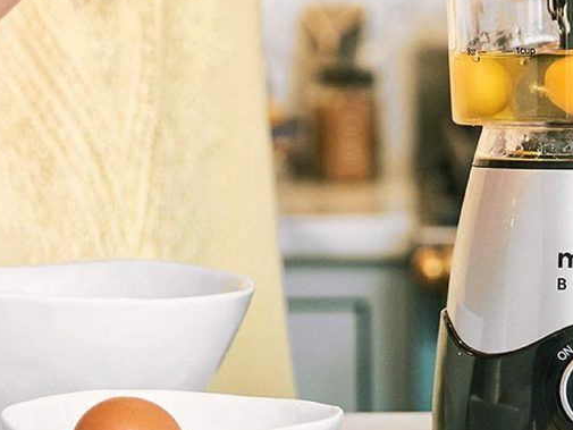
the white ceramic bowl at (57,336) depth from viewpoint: 104 cm
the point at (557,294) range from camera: 101 cm
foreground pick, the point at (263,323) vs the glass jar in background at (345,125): the point at (263,323)
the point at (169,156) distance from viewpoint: 153 cm
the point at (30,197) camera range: 146 cm
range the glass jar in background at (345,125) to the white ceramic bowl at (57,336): 160 cm
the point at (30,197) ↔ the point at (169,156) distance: 11 cm
